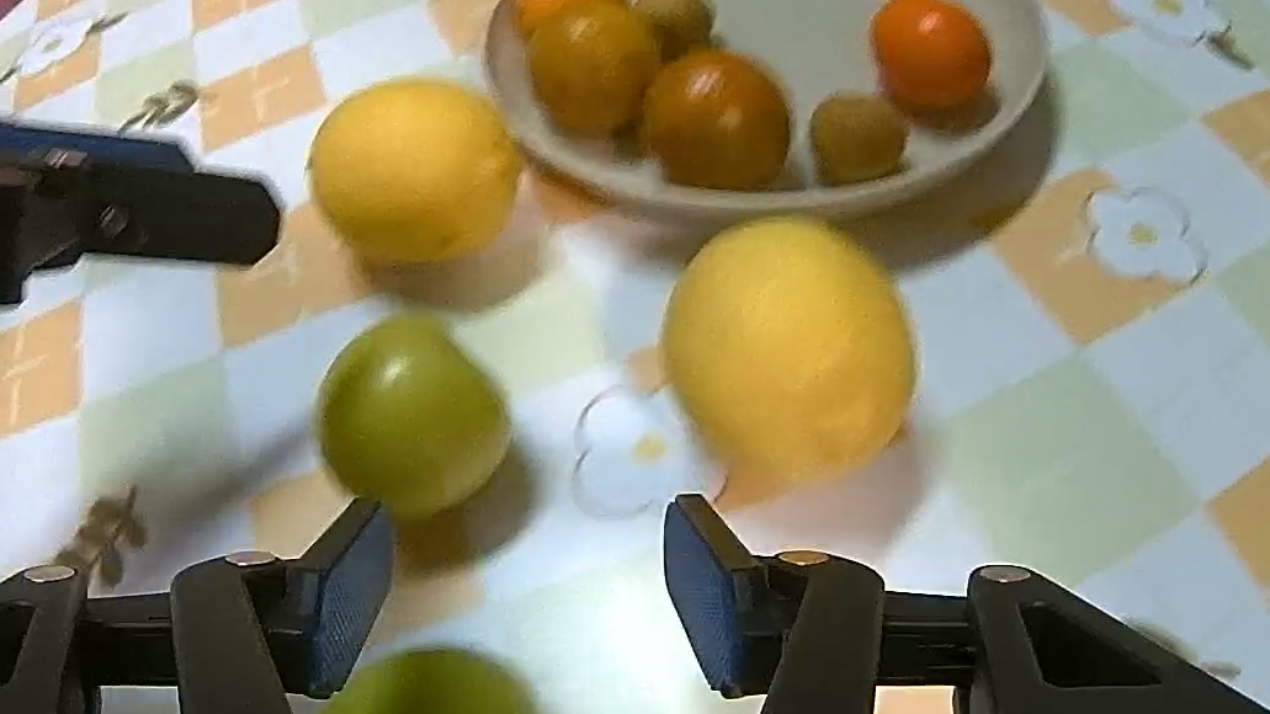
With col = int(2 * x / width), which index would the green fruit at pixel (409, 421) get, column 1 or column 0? column 0
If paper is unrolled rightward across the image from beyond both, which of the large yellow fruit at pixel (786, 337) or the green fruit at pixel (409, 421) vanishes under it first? the green fruit
